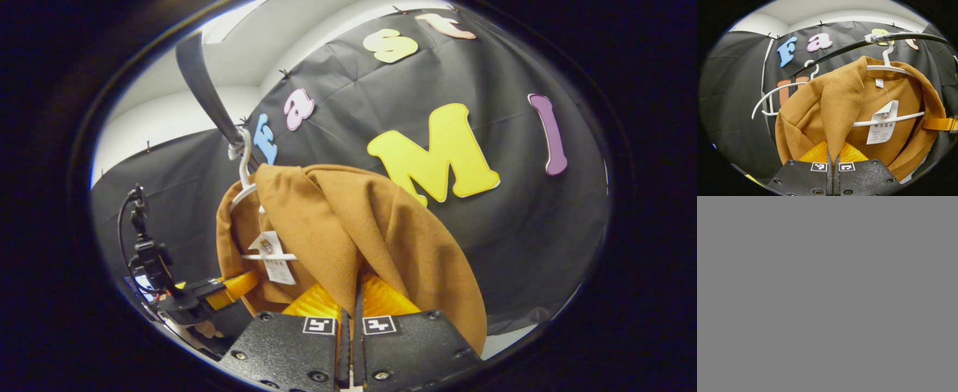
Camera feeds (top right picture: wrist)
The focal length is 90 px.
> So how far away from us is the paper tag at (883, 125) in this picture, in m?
0.128 metres
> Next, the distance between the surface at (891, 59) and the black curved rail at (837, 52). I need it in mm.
522 millimetres
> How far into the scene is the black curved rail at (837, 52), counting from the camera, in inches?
7.6 inches
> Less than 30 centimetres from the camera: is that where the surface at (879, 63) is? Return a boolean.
True
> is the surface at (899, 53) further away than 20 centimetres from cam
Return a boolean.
True
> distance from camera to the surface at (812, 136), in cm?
12.5 centimetres
